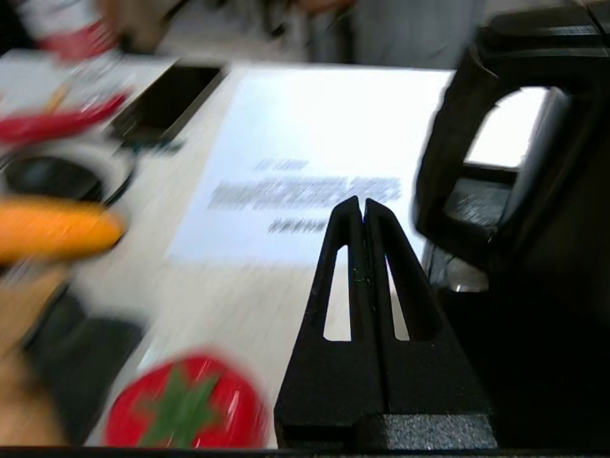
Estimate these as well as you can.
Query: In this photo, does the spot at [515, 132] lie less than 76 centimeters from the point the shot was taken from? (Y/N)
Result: Y
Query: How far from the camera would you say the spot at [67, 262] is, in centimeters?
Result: Depth: 32.6 centimeters.
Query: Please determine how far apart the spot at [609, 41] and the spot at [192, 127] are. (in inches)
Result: About 15.4 inches apart.
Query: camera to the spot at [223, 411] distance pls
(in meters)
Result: Roughly 0.187 meters from the viewpoint.
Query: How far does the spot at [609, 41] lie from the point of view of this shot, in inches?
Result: Its depth is about 5.4 inches.
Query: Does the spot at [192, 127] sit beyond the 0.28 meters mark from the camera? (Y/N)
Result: Y
